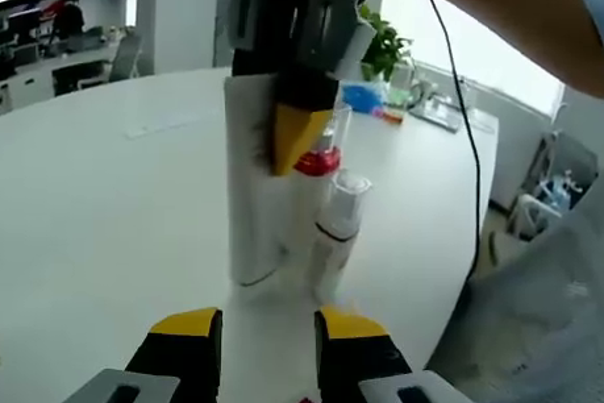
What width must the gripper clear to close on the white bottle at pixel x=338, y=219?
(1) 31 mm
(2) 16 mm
(1)
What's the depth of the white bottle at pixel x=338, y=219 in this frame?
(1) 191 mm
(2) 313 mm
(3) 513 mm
(1)
